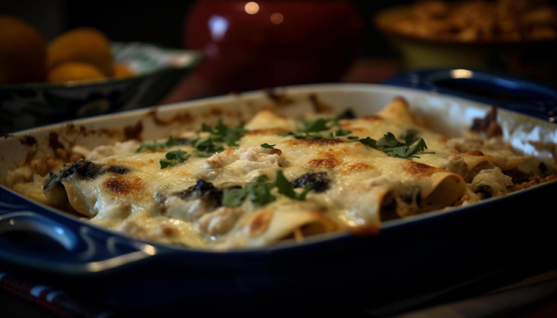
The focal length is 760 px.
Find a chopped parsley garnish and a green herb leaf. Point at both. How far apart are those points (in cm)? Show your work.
Chopped parsley garnish: pixel (261, 191), depth ≈ 38.6 cm
Green herb leaf: pixel (398, 146), depth ≈ 45.7 cm
Difference across the image ≈ 8.5 cm
Depth difference = 45.7 − 38.6 = 7.1 cm
Total distance = √(difference across the image² + depth difference²) = √(8.5² + 7.1²) = 11.1 cm
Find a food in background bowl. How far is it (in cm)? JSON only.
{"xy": [82, 49], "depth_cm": 61.7}
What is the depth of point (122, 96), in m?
0.574
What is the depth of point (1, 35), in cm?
55.4
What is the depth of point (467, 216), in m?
0.356
